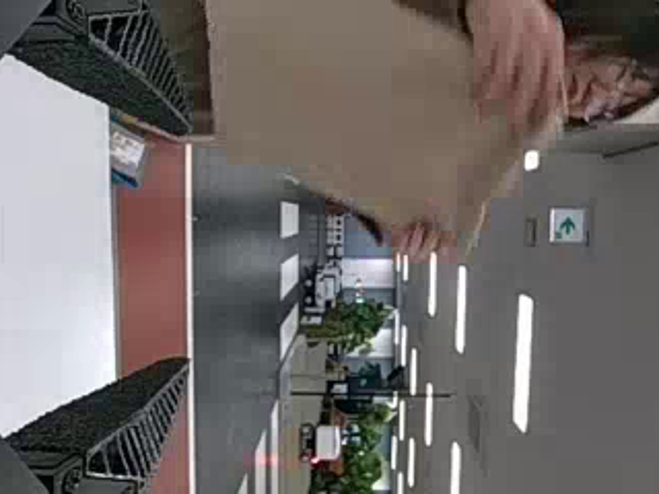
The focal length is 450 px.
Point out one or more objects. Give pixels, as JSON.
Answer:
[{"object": "towel", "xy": [342, 81]}]

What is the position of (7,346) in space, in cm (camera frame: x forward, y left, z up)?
(38.5, 26.3, -8.2)

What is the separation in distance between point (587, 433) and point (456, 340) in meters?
3.875

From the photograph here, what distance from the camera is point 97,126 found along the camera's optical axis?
50.1 centimetres

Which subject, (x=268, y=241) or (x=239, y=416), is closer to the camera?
(x=239, y=416)

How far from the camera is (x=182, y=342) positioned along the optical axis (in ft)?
9.818

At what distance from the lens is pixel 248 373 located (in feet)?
15.680

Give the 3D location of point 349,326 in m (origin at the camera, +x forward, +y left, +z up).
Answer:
(9.157, -0.415, -1.625)

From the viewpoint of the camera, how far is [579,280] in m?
3.015

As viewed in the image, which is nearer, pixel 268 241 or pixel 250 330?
pixel 250 330

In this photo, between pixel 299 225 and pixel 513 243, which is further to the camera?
pixel 299 225

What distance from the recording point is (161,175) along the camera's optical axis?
2.612 m

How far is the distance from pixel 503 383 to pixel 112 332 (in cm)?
473.6

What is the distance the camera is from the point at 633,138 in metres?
2.162

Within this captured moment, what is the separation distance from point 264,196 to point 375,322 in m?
4.954

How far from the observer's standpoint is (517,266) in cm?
422.7

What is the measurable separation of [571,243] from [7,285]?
3454 millimetres

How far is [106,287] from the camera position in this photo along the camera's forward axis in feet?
1.704
